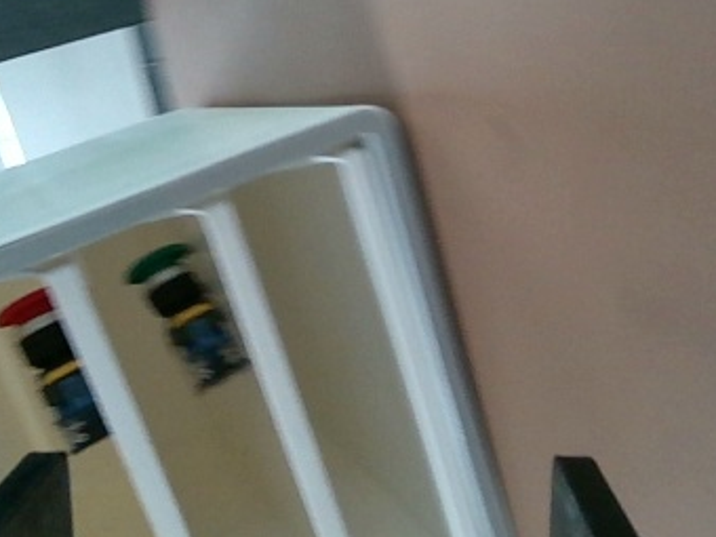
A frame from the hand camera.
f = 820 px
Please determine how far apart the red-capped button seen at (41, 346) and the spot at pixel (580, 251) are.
25.1 centimeters

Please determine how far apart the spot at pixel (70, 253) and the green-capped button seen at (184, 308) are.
12.6 centimeters

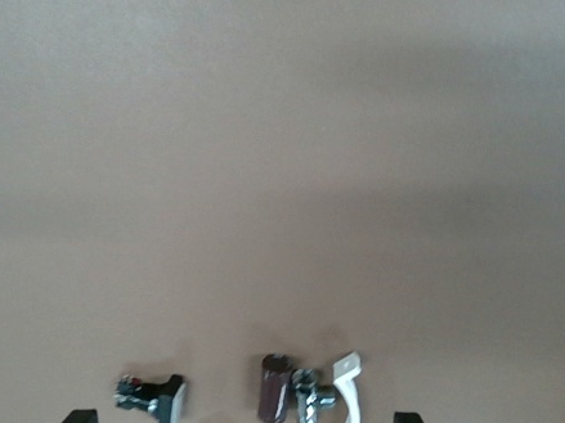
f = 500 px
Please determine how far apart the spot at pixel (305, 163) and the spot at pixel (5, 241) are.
26.3 centimeters

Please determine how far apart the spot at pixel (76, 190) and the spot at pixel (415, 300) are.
30.2 centimeters

